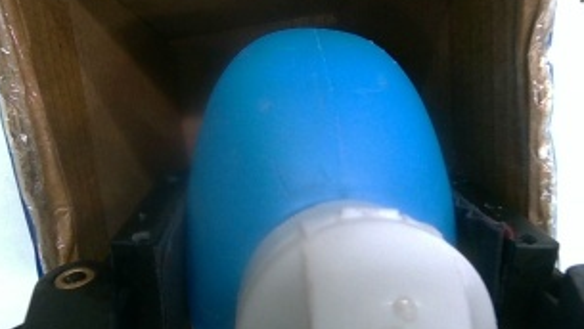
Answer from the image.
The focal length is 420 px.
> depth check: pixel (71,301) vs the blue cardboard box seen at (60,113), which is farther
the blue cardboard box seen at (60,113)
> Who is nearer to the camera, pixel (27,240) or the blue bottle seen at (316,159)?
the blue bottle seen at (316,159)
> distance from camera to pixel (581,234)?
approx. 26.3 centimeters
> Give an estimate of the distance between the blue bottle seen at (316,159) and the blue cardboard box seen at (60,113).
approx. 5.2 centimeters
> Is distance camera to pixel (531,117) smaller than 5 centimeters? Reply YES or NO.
NO
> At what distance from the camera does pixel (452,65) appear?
approx. 9.4 centimeters
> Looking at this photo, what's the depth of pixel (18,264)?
approx. 23.9 centimeters
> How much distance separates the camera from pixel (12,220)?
approx. 23.6 centimeters
